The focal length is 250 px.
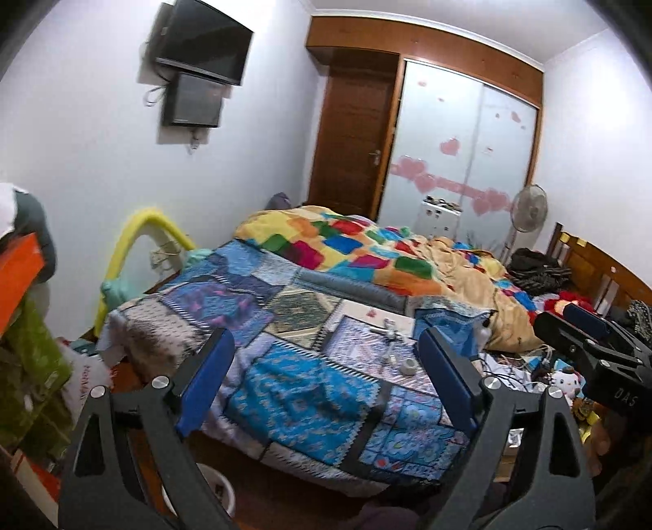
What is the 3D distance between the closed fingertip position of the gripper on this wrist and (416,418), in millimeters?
411

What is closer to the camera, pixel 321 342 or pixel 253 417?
pixel 253 417

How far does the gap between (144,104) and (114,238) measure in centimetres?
65.2

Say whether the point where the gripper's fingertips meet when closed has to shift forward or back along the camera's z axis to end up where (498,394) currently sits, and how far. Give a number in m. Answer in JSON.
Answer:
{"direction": "back", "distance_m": 0.072}

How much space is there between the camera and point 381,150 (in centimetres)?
268.0

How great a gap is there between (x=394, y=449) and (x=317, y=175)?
10.004 ft

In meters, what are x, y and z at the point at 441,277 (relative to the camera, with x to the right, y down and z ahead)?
(0.507, 0.061, 1.015)

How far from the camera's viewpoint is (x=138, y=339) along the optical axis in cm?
42.3

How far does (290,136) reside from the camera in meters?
2.360

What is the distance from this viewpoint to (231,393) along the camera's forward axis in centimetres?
42.1

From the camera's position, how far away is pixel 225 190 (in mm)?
1654

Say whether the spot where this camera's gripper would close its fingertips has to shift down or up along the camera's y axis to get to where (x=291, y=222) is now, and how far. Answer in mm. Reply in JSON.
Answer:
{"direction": "up", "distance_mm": 207}

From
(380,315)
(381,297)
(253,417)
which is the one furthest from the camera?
(381,297)

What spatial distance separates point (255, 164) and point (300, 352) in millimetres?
1835

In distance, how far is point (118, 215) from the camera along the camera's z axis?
852 millimetres

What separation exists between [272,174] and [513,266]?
7.144 ft

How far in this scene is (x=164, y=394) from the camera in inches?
2.40

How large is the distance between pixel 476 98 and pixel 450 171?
839 mm

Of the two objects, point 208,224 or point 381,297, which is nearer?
point 381,297

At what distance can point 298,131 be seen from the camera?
8.176ft

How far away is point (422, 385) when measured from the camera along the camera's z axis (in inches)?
18.31

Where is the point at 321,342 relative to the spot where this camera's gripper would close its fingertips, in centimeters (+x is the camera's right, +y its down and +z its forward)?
(-1.1, 14.7, 42.6)

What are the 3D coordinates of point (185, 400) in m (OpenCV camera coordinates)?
(-0.045, 0.044, 0.062)

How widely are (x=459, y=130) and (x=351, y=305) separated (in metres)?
2.150

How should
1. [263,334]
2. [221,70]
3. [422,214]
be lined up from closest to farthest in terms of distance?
[263,334] → [221,70] → [422,214]

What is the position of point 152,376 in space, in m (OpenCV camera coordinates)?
(-0.413, 0.271, 0.445)

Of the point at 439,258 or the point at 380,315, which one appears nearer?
the point at 380,315
